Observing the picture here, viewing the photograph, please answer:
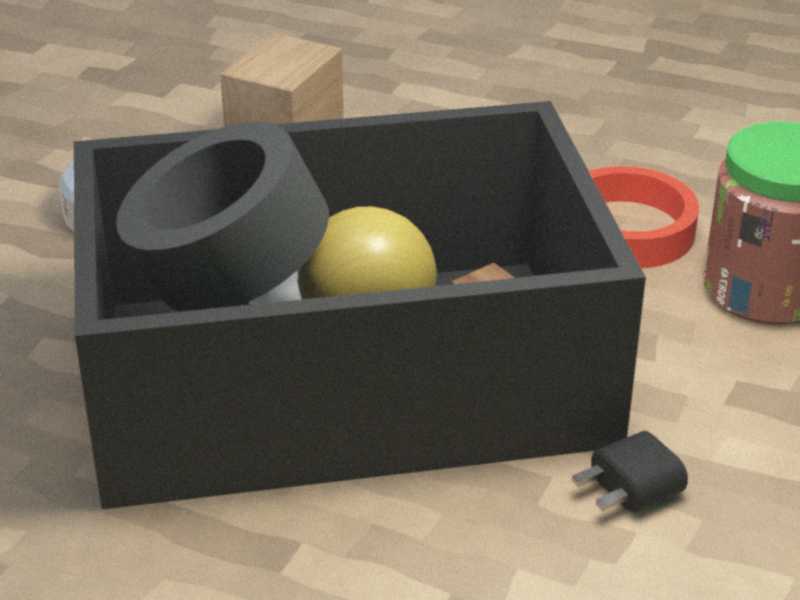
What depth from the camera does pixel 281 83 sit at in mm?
1065

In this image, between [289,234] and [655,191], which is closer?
[289,234]

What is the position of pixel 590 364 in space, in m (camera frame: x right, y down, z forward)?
(0.105, 0.036, 0.836)

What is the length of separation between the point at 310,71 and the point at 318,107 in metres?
0.032

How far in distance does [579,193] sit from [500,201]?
11.9cm

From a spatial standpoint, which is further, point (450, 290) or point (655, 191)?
point (655, 191)

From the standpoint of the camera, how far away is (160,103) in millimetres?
1215

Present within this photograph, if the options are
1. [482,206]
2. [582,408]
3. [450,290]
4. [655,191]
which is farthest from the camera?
[655,191]

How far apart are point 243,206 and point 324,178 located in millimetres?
167

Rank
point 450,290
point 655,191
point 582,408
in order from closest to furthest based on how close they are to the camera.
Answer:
1. point 450,290
2. point 582,408
3. point 655,191

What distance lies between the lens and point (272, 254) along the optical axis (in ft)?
2.654

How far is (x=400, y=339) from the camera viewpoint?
2.635 ft

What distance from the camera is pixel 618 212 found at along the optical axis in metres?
1.084

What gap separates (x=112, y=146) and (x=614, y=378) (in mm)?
333

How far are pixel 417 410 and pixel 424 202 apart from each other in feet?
0.634

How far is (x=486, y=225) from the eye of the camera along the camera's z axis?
1001mm

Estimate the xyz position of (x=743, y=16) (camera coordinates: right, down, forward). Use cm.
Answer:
(30.5, -25.2, 134.7)

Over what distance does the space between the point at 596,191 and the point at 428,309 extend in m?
0.146

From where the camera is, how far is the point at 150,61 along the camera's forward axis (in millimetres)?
1275

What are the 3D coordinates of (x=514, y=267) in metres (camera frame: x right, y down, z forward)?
(0.077, -0.022, 1.022)

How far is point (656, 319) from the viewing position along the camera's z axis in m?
0.979

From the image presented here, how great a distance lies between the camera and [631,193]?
42.93 inches
